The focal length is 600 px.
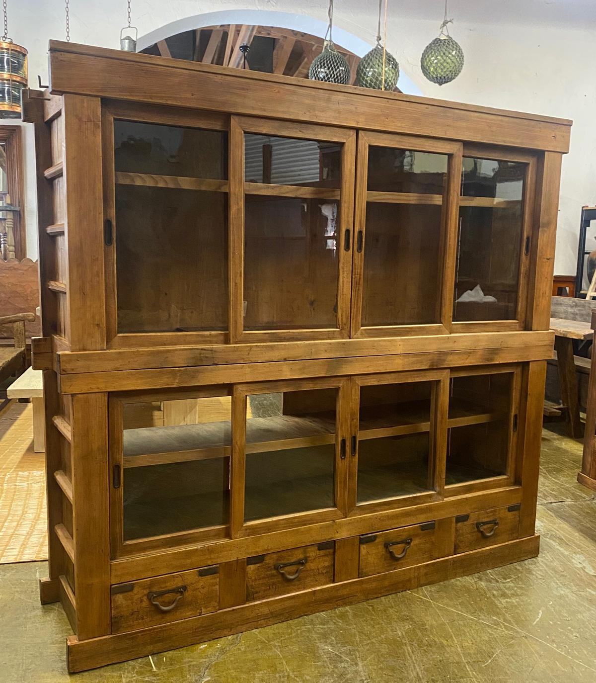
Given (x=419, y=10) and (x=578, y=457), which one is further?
(x=419, y=10)

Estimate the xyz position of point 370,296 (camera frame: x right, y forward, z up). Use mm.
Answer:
(260, 2170, 163)

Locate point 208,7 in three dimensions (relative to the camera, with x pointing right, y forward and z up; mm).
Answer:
(-623, 4215, 2333)

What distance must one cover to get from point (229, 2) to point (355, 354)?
11.0ft

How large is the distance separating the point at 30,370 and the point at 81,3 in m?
2.57

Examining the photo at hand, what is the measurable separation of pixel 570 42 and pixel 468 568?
4639 millimetres

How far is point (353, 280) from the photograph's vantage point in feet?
6.52

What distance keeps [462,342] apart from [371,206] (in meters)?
0.60

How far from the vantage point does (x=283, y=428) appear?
2002 millimetres

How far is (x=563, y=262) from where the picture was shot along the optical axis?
5430 mm

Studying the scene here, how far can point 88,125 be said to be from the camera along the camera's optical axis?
5.21 feet

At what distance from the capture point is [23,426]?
4277 mm

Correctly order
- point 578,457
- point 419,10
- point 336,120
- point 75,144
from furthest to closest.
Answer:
point 419,10, point 578,457, point 336,120, point 75,144

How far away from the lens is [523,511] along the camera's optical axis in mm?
2426

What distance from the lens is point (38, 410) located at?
369 cm

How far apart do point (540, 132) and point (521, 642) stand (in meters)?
1.75

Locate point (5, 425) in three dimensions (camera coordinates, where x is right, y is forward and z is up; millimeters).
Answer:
(-2087, 4301, -596)

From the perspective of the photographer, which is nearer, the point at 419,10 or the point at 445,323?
the point at 445,323

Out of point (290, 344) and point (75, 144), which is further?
point (290, 344)

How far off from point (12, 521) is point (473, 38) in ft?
15.4

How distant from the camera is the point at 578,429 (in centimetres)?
424

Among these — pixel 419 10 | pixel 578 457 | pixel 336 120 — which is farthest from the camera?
pixel 419 10

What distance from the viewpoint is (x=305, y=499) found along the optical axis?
81.0 inches
